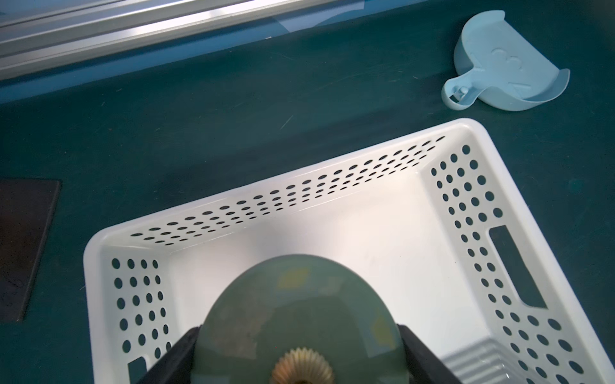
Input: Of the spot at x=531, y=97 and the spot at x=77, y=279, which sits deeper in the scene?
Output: spot at x=531, y=97
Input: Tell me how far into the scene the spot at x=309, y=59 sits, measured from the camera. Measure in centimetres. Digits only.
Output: 29.9
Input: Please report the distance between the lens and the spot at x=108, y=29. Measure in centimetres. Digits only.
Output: 22.5
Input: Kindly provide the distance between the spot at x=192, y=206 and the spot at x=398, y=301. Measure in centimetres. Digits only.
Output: 21.8
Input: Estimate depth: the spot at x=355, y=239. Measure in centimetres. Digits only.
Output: 24.0
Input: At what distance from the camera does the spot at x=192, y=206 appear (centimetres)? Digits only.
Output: 16.9
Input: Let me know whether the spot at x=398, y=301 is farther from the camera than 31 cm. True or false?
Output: False
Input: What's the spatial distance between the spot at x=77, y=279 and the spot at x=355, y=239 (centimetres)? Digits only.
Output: 30.4
